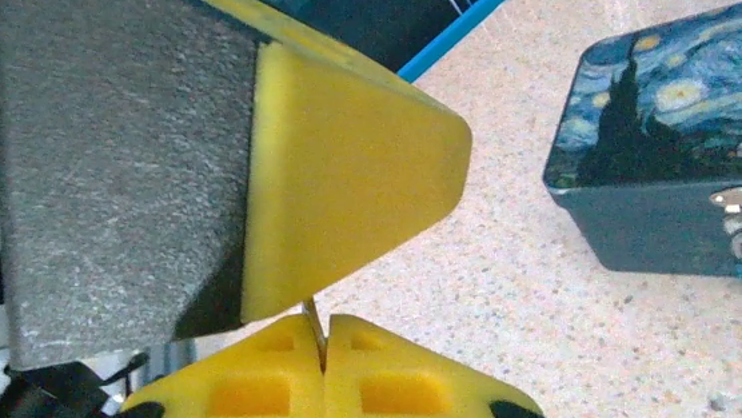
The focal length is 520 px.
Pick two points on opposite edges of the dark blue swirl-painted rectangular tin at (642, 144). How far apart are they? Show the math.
Real size: about 14.3 cm
Opposite edges: (642, 30), (642, 270)
Apparent size = 270 - 30 = 240 px
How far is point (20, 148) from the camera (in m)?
0.06
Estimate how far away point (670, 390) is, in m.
0.24
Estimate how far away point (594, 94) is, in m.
0.30
